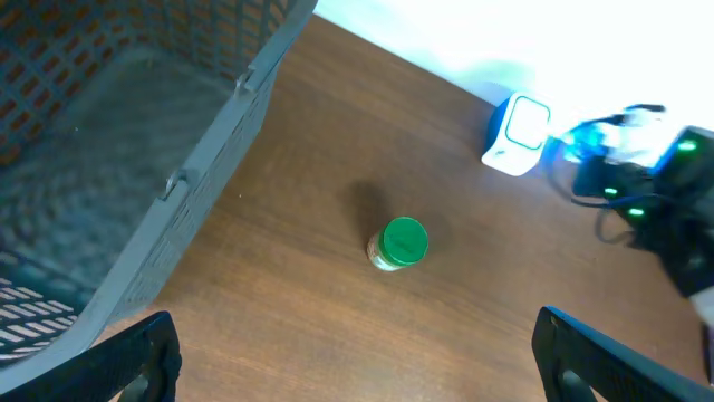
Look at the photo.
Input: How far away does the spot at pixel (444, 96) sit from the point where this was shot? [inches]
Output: 28.1 inches
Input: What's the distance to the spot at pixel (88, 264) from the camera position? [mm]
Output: 453 millimeters
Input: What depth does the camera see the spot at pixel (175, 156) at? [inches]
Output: 20.5 inches
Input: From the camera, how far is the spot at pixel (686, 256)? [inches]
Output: 14.2 inches
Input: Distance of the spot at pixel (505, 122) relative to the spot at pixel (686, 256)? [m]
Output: 0.350 meters
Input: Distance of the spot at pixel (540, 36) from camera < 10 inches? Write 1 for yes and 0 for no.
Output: 0
